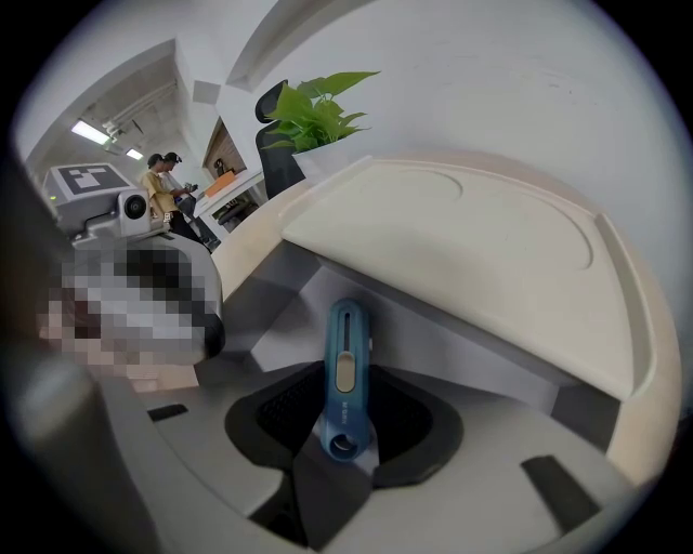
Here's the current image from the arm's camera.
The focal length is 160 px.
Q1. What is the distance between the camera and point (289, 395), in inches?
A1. 2.7 inches

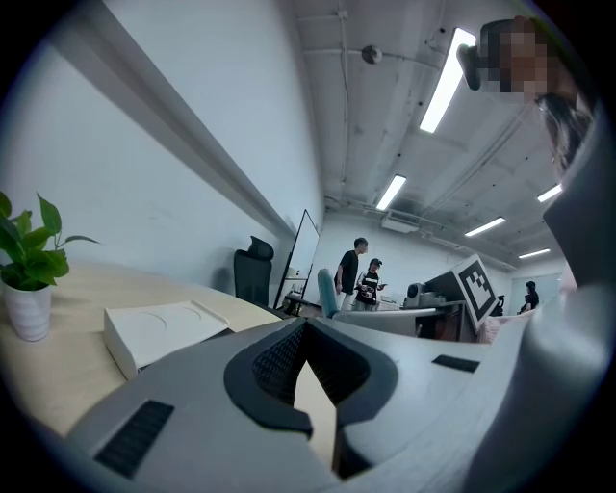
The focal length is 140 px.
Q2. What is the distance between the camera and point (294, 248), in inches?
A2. 65.6 inches

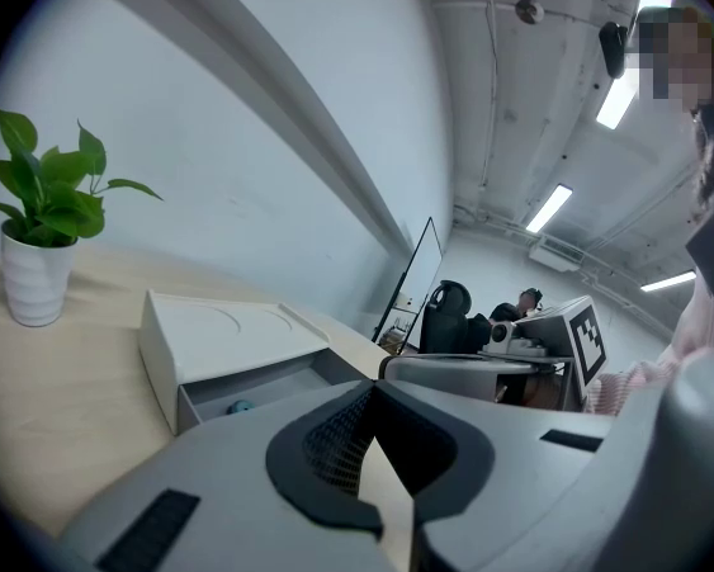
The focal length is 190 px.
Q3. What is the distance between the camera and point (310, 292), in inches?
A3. 48.8 inches

